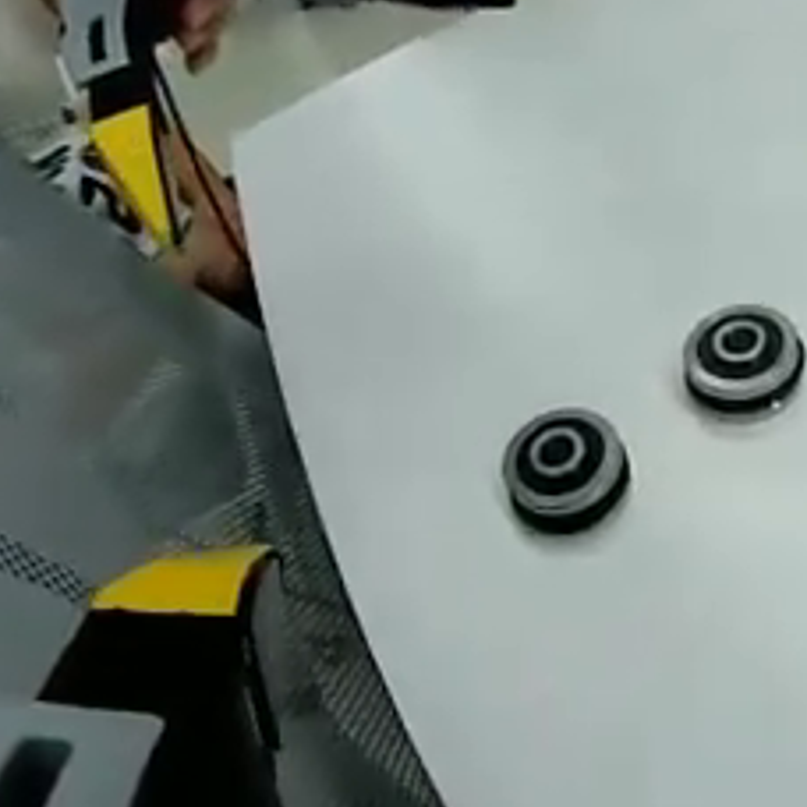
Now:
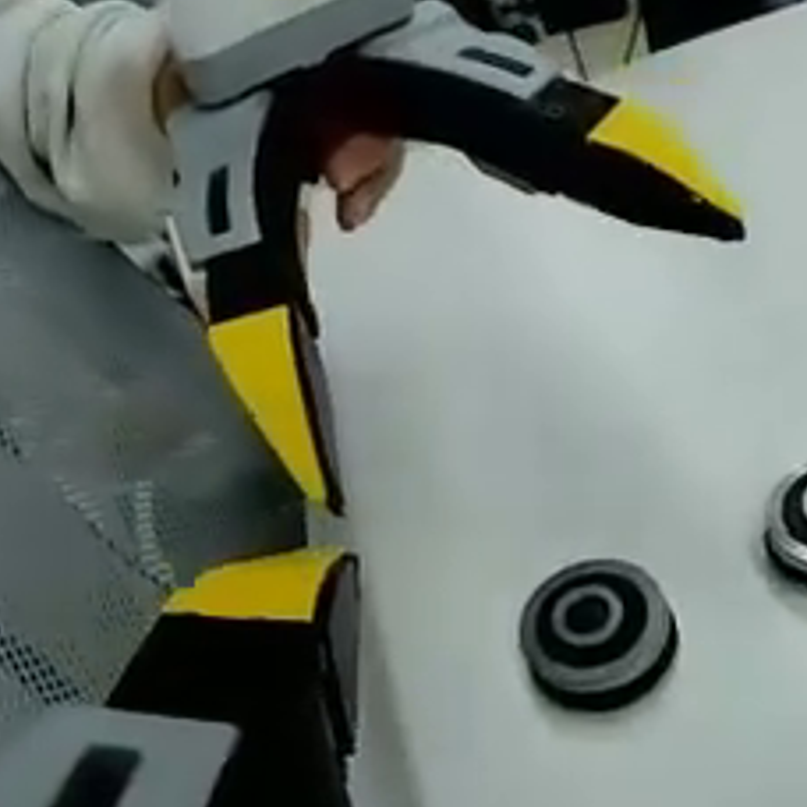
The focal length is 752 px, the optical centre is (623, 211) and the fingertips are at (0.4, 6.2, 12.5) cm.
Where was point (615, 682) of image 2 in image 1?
[582, 505]
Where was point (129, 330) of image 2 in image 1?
[93, 270]
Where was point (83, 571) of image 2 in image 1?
[101, 501]
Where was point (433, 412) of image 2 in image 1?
[374, 303]
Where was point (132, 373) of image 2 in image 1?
[104, 317]
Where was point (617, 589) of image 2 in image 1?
[579, 429]
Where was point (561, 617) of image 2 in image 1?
[536, 454]
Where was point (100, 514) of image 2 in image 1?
[103, 439]
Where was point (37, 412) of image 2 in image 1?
[35, 369]
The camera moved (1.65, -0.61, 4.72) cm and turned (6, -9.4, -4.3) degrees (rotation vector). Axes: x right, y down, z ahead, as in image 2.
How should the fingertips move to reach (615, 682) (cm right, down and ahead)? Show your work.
Same point in image 1: (582, 505)
Lens distortion: too large to triangulate
Depth ~ 16.1 cm
Right of the camera ~ -0.2 cm
Down from the camera ~ 11.7 cm
From the fingertips = (right, down, depth) - fingertips = (-0.2, 11.7, 16.1) - (0.4, 6.2, 12.5) = (-0.6, 5.5, 3.6) cm
Between the fingers? no
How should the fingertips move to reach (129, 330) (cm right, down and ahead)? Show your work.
Same point in image 1: (93, 270)
Lens distortion: too large to triangulate
Depth ~ 27.3 cm
Right of the camera ~ -21.5 cm
Down from the camera ~ 5.2 cm
From the fingertips = (right, down, depth) - fingertips = (-21.5, 5.2, 27.3) - (0.4, 6.2, 12.5) = (-21.9, -1.0, 14.8) cm
Between the fingers? no
